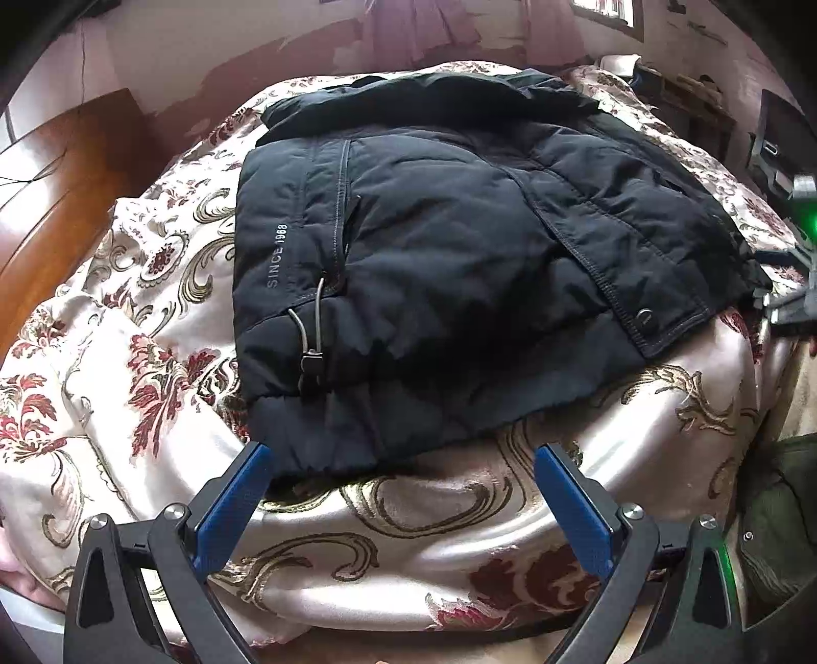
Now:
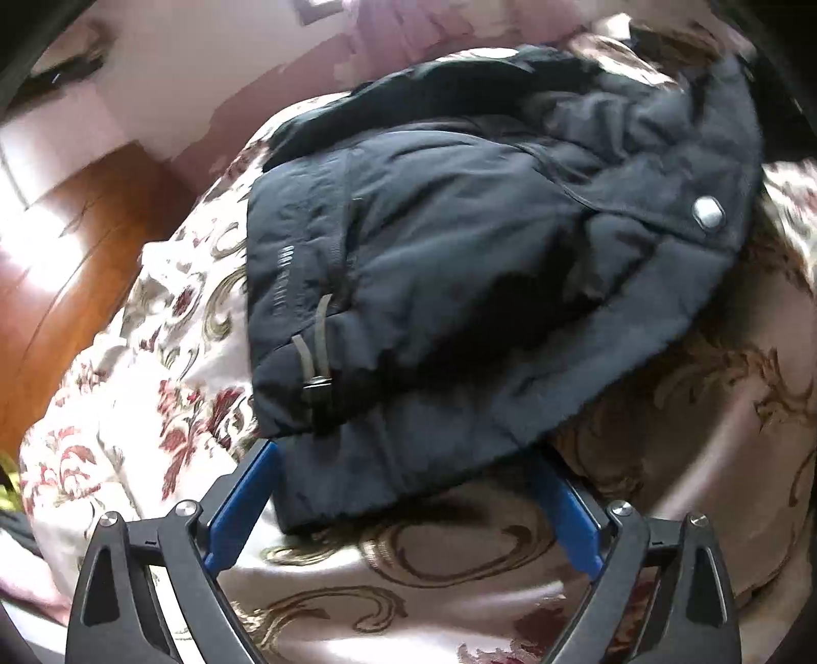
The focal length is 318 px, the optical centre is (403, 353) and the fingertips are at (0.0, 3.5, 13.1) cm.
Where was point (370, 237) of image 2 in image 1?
[367, 235]
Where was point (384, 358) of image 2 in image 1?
[375, 346]
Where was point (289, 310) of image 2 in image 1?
[281, 285]
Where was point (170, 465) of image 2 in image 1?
[140, 421]
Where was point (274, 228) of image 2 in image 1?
[270, 204]
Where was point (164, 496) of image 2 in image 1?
[135, 452]
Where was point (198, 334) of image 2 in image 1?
[175, 294]
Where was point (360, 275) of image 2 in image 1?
[355, 267]
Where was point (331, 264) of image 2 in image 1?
[327, 251]
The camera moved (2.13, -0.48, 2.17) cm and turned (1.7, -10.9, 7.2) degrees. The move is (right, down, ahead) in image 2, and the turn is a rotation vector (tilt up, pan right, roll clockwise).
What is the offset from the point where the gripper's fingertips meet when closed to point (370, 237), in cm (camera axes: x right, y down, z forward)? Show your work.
In image 1: (367, 235)
Lens distortion: small
Without the rotation = (367, 235) rotated by (-1.7, 10.9, -7.2) degrees = (414, 248)
Disparity in x = 414 − 370 = 44 px
Pixels from centre = 414 − 403 = 11 px
Depth = (focal length × move right − pixels from centre × move ahead) / disparity = (318 × 2.13 − 11 × 2.17) / 44 = (677.34 − 23.87) / 44 = 653.47 / 44 = 14.9 cm
Right of the camera ≈ -1.6 cm
Down from the camera ≈ -5.7 cm
Offset = (right, down, depth) − fingertips = (-1.6, -5.7, 14.9) − (0.0, 3.5, 13.1) = (-1.6, -9.2, 1.8) cm
Would the fingertips close on that exact spot? no
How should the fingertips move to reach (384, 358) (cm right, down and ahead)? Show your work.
In image 1: (375, 346)
Lens distortion: small
Without the rotation = (375, 346) rotated by (-1.7, 10.9, -7.2) degrees = (435, 355)
Disparity in x = 435 − 384 = 51 px
Pixels from centre = 435 − 403 = 32 px
Depth = (focal length × move right − pixels from centre × move ahead) / disparity = (318 × 2.13 − 32 × 2.17) / 51 = (677.34 − 69.44) / 51 = 607.9 / 51 = 11.9 cm
Right of the camera = (x − centre x) × depth / focal length = (384 − 403) × 11.9 / 318 = -0.7 cm
Down from the camera = (y − centre y) × depth / focal length = (358 − 353) × 11.9 / 318 = 0.2 cm
Offset = (right, down, depth) − fingertips = (-0.7, 0.2, 11.9) − (0.0, 3.5, 13.1) = (-0.7, -3.3, -1.2) cm
Would the fingertips close on that exact spot? no
